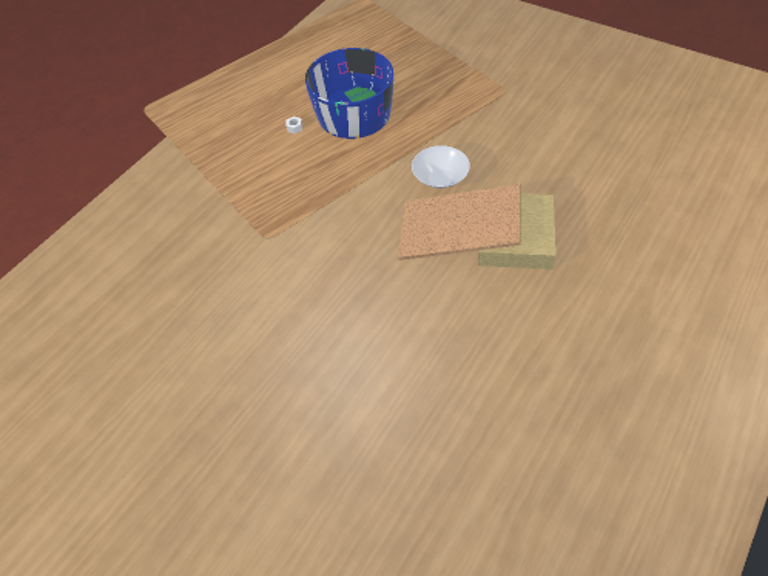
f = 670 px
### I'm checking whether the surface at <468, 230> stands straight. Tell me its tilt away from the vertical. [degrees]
75

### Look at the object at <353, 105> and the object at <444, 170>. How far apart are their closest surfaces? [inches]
4.2

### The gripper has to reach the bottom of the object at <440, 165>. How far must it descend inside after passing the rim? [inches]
1.1

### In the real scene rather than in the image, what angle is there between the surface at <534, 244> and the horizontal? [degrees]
0

